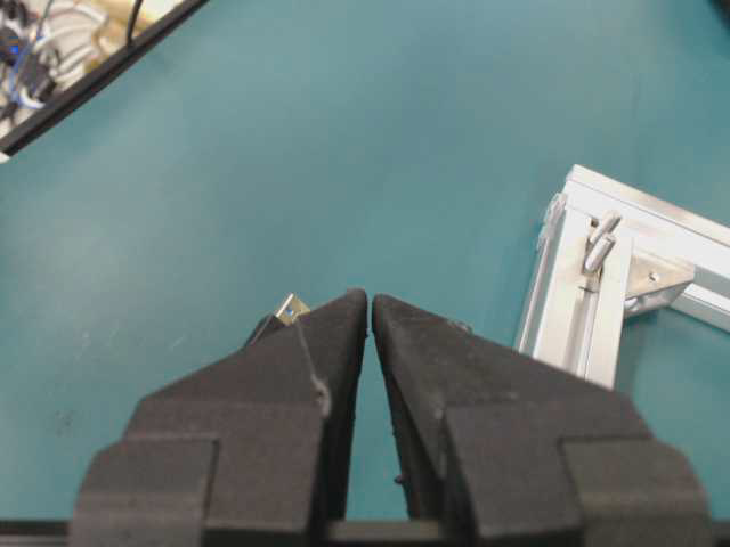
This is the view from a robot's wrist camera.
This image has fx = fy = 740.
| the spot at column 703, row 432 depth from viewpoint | 10 inches. |
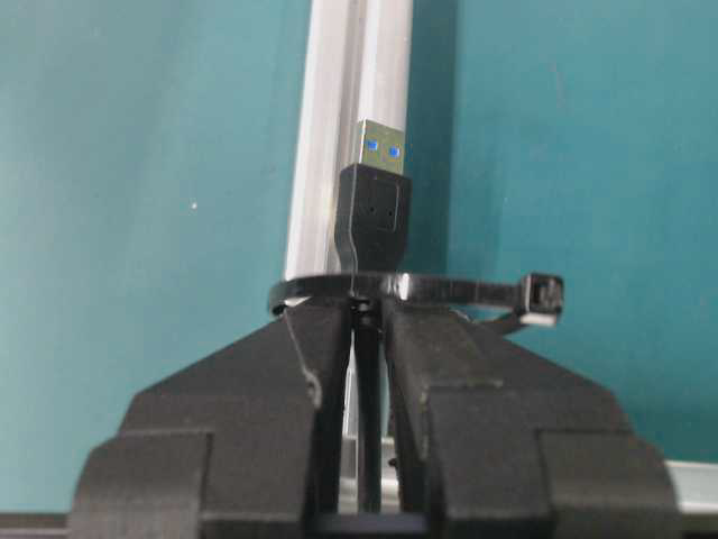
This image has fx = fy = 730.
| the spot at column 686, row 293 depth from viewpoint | 9 inches. |
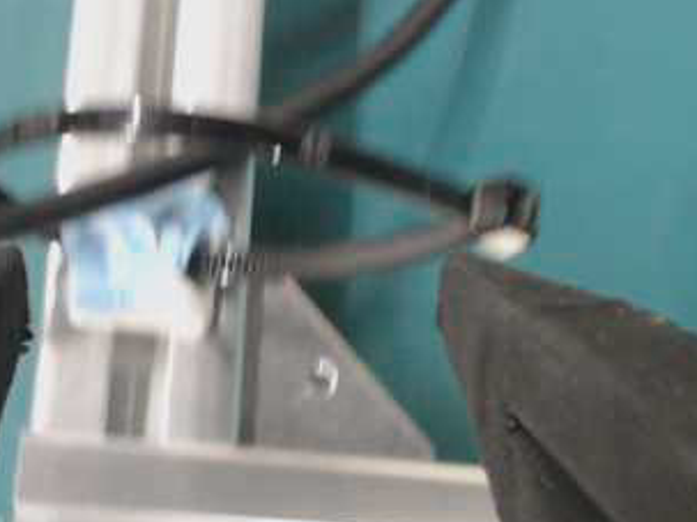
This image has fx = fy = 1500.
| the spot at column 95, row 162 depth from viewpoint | 9 inches. |
